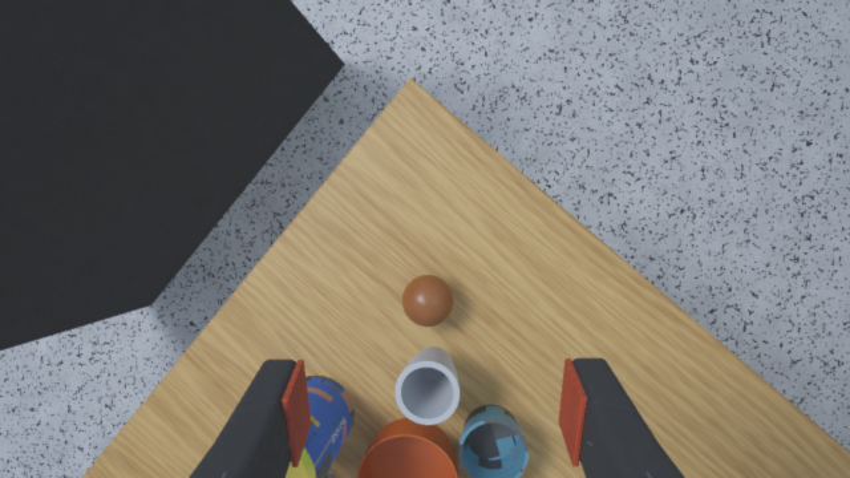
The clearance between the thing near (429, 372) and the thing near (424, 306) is 1.9 centimeters.
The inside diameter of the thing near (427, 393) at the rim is 3.9 centimeters.
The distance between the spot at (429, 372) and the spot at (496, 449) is 8.7 centimeters.
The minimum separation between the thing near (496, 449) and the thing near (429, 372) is 2.7 centimeters.
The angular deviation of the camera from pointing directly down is 6 deg.
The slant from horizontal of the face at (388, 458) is 0 deg.
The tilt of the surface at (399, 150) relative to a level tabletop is 0 deg.
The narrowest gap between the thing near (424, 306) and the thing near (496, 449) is 8.1 centimeters.
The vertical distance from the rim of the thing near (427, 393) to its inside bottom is 6.5 centimeters.
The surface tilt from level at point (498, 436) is 0 deg.
